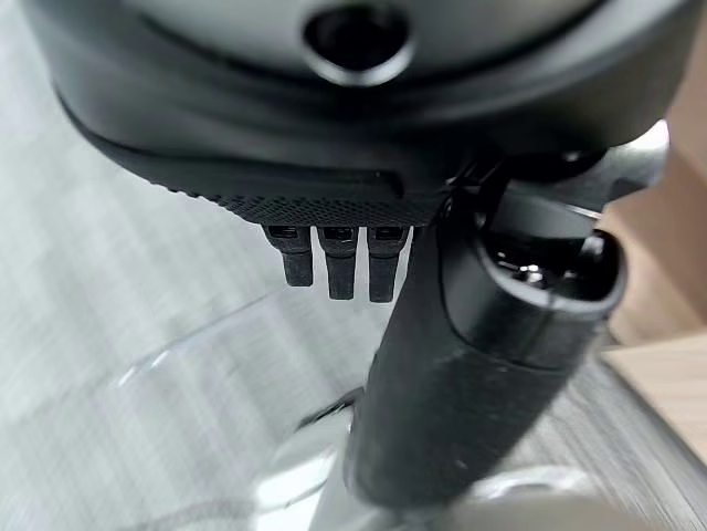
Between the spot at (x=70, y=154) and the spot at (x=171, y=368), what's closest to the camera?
The spot at (x=171, y=368)
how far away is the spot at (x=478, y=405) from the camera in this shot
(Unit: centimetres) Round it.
7 cm
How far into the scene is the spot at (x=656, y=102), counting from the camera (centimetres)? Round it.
5 cm
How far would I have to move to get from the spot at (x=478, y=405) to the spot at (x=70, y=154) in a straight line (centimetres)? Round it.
84 cm
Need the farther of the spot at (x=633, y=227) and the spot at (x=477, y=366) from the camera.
The spot at (x=633, y=227)
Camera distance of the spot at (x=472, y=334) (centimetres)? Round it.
6 cm
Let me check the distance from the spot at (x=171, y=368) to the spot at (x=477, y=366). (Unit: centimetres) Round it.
59 cm
